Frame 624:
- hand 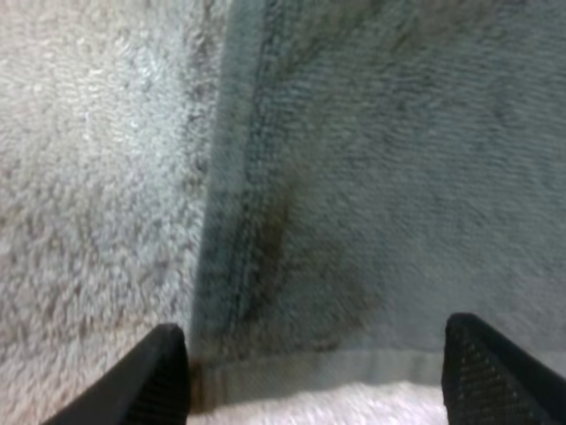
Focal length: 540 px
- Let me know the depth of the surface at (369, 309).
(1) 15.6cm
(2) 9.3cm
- (1)
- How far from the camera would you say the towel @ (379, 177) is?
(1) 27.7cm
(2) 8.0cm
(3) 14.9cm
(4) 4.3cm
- (3)
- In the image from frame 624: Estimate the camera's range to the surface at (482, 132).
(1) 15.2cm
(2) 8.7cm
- (1)
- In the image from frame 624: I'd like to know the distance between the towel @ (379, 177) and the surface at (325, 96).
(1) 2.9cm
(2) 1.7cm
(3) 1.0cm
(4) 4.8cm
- (1)
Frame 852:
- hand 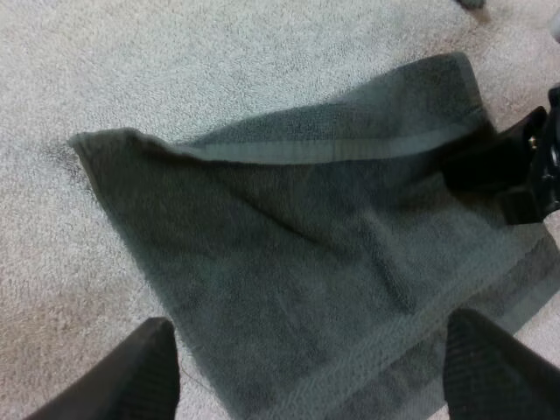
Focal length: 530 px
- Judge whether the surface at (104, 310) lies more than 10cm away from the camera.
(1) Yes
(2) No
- (1)
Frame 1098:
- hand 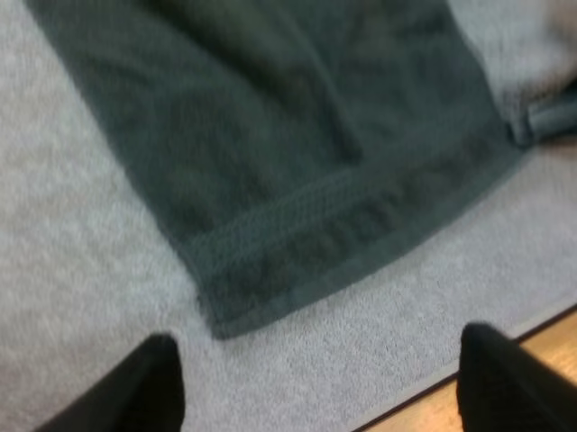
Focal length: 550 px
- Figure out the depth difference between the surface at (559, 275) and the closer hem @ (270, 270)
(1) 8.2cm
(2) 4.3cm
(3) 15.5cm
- (1)
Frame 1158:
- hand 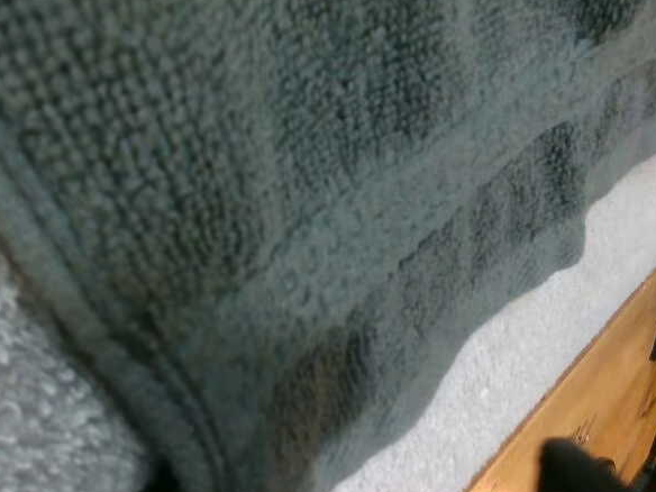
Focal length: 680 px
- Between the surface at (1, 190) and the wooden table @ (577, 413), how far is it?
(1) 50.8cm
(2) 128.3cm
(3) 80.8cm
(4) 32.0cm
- (4)
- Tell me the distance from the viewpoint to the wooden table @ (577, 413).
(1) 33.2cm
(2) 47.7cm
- (1)
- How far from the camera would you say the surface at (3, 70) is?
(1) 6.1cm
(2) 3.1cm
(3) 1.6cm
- (1)
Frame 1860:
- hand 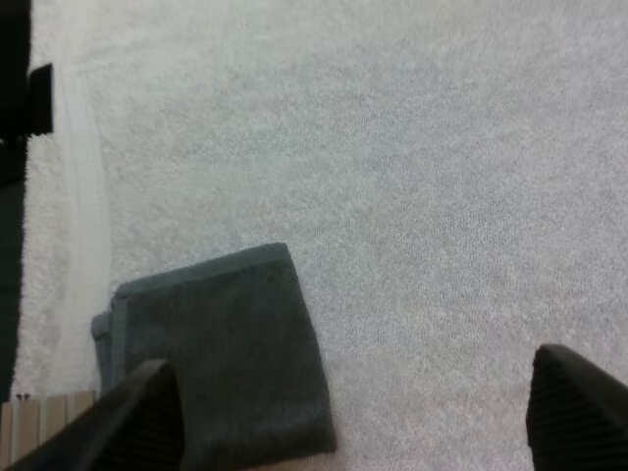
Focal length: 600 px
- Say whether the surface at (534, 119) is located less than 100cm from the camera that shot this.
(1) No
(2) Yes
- (2)
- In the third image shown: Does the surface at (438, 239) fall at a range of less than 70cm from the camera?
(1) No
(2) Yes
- (2)
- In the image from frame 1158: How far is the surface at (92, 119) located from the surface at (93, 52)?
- 0.6cm
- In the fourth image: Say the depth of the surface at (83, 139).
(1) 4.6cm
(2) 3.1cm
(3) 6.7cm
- (3)
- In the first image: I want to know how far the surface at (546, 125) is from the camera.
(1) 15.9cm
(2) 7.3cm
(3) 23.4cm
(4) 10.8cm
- (1)
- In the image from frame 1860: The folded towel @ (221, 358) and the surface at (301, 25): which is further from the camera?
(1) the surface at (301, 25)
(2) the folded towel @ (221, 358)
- (1)
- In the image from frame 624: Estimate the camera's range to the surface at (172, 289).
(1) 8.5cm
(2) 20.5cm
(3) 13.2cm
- (3)
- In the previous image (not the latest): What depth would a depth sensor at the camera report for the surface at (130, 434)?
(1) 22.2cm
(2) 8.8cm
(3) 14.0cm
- (2)
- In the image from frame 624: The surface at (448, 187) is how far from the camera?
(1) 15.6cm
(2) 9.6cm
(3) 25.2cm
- (1)
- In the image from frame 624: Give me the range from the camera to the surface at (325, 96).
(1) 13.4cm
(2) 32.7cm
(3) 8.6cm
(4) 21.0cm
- (1)
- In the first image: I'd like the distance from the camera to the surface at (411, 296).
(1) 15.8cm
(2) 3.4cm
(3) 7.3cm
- (1)
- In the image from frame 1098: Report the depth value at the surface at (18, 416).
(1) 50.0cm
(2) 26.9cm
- (2)
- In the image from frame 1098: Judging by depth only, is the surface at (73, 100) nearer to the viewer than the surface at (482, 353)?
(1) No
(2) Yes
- (1)
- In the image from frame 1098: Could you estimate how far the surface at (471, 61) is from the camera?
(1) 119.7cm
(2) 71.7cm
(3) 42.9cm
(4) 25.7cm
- (3)
